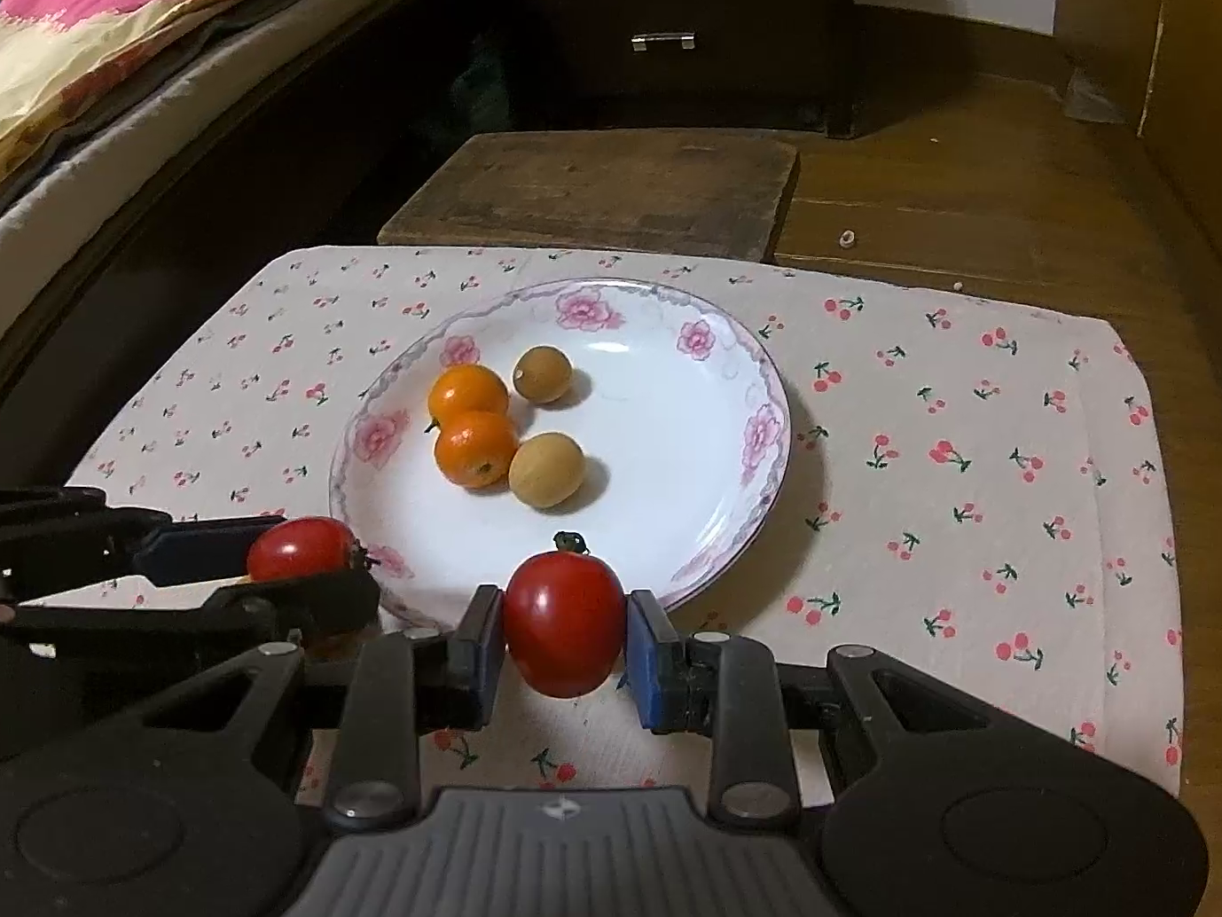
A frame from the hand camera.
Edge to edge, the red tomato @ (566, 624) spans 29 mm.
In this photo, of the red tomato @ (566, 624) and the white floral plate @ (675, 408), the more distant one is the white floral plate.
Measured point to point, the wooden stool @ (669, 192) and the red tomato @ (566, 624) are 351 mm apart.
